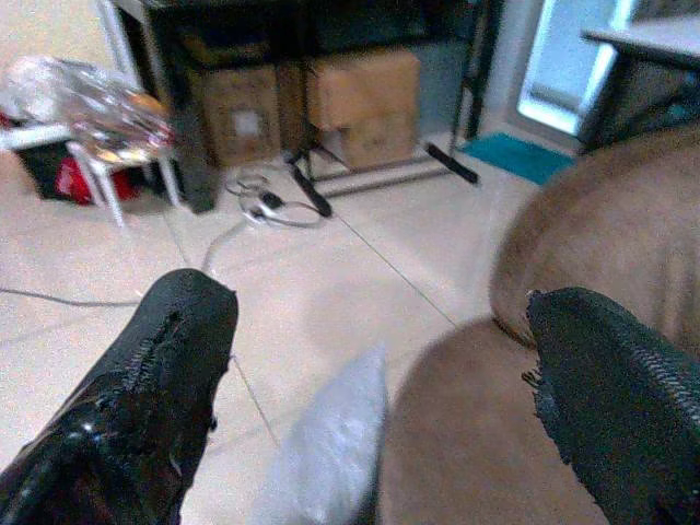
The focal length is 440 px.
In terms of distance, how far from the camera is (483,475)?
1.583ft

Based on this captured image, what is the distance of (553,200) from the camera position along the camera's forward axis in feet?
1.928

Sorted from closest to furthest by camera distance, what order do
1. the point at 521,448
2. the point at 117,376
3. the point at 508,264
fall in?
the point at 117,376 < the point at 521,448 < the point at 508,264

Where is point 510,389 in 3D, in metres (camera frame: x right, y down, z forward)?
(0.206, 0.169, 0.577)

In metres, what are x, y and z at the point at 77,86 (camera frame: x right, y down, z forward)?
(-0.859, -0.541, 1.377)

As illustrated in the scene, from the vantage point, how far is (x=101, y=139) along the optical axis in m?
1.374

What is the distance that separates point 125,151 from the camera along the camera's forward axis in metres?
1.403

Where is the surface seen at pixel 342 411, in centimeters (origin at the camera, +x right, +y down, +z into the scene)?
(-1.2, 19.9, 58.1)

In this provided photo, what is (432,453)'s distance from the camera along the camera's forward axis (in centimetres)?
51.6

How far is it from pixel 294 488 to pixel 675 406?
54.9cm

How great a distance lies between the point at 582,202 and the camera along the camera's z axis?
1.855 feet

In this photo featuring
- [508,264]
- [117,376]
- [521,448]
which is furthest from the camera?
[508,264]

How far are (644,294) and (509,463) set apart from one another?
0.283m

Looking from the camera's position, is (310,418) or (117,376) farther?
(310,418)

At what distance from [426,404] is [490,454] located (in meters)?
0.103

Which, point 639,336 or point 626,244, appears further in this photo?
point 626,244

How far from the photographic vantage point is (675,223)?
1.769 ft

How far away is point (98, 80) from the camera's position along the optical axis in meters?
1.476

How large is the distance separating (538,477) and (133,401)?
0.518m

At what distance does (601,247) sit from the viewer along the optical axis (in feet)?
1.837

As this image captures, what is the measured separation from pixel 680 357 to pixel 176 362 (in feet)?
0.252

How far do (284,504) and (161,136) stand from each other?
125.2cm

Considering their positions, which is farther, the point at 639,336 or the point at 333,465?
the point at 333,465
